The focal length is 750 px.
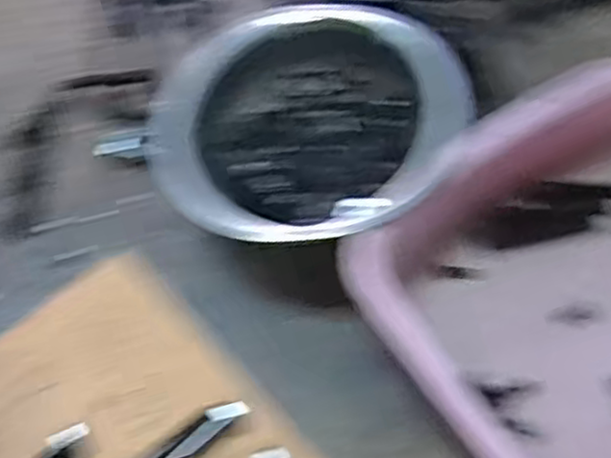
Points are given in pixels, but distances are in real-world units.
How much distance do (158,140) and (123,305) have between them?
107 mm

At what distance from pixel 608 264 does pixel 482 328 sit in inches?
3.31

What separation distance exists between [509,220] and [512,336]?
0.252ft

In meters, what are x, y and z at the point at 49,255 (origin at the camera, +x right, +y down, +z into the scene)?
(-0.169, 0.018, 0.486)

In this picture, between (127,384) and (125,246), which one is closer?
(127,384)

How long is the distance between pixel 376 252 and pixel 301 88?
0.551ft

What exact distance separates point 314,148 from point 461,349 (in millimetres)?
168

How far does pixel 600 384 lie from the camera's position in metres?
0.416

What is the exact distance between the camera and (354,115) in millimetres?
518

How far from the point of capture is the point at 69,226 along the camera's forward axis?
497 mm

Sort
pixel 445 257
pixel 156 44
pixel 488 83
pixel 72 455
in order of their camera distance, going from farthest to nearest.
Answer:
pixel 156 44 → pixel 488 83 → pixel 445 257 → pixel 72 455

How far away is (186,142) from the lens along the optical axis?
475 millimetres

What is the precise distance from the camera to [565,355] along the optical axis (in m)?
0.424

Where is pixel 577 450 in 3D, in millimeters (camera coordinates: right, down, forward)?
(145, 118, 399)

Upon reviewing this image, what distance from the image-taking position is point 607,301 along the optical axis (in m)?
0.437

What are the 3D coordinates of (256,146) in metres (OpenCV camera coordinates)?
(-0.033, -0.055, 0.504)

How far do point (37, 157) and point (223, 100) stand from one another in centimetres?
14.1

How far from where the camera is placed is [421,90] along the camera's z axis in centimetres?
45.8

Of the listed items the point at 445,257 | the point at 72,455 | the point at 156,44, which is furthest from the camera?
the point at 156,44

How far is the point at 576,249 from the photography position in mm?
452

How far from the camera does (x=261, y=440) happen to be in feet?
1.336

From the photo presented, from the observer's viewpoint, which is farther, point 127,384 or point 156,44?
point 156,44

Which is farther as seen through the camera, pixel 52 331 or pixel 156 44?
pixel 156 44
